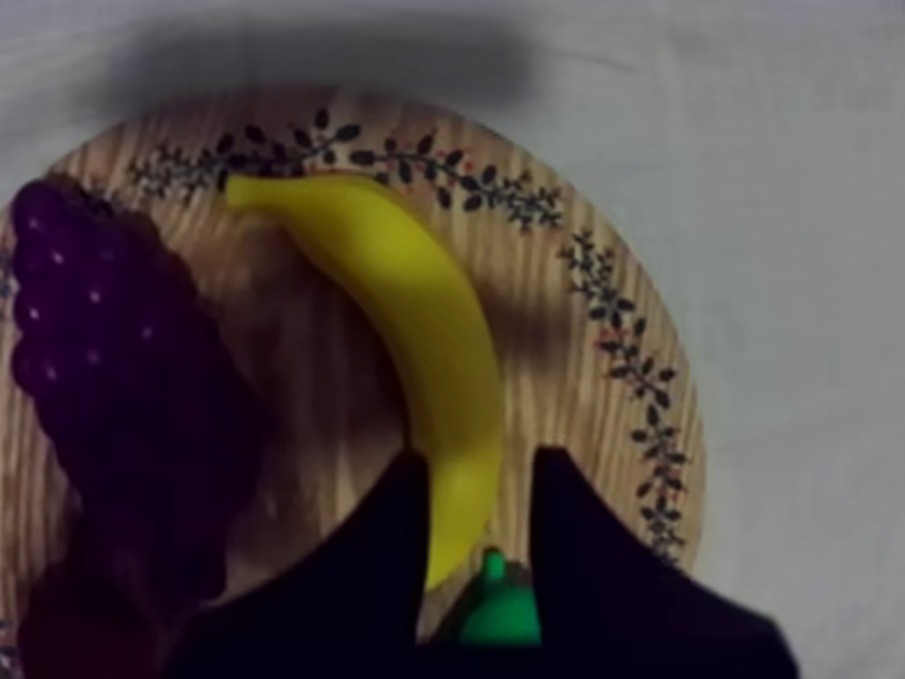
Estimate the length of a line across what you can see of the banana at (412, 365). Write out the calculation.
True size ≈ 12.0 cm
Endpoints: (315, 176), (490, 517)
Size in the image = √((490 - 315)² + (517 - 176)²) = 383 px
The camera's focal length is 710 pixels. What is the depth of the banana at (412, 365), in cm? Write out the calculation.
Depth = focal length · true size / size in the image = 710 · 12.0 / 383 = 22.2 cm
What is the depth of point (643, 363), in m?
0.263
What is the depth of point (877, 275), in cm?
32.9
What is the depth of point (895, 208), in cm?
33.3
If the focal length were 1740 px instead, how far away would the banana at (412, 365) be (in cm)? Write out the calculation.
Depth = focal length · true size / size in the image = 1740 · 12.0 / 383 = 54.5 cm
